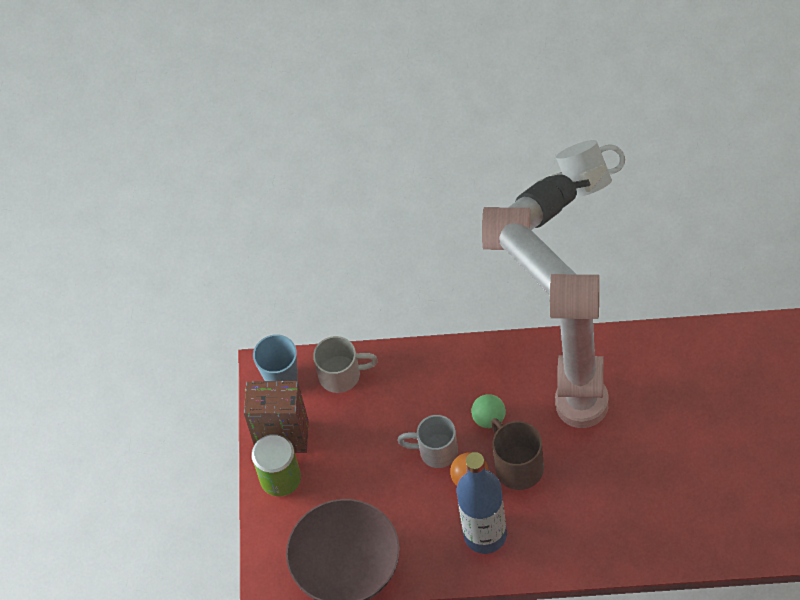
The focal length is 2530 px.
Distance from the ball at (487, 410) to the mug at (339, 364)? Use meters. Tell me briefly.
~0.31 metres
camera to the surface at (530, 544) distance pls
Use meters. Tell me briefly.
Roughly 4.43 metres.
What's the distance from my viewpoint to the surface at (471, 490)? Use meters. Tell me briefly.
Looks like 4.24 metres.
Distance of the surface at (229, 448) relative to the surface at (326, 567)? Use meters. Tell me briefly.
About 1.08 metres.
